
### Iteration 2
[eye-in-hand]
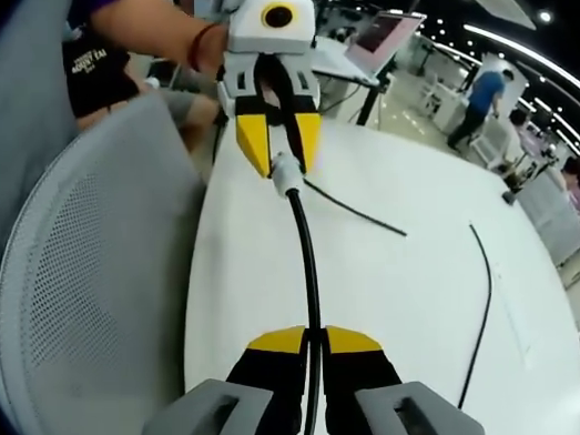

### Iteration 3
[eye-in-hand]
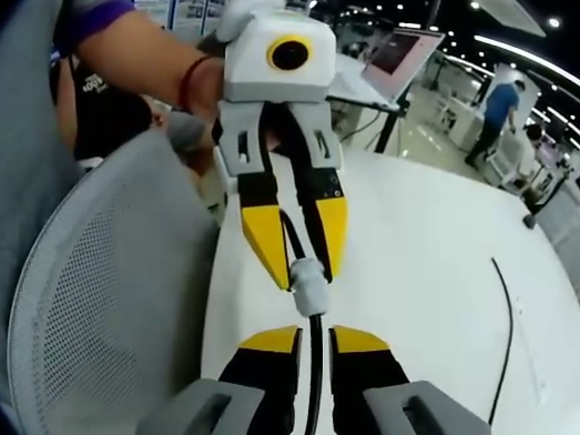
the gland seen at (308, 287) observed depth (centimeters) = 12.2
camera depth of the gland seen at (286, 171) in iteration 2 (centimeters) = 15.3
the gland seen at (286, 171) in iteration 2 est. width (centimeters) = 1.9
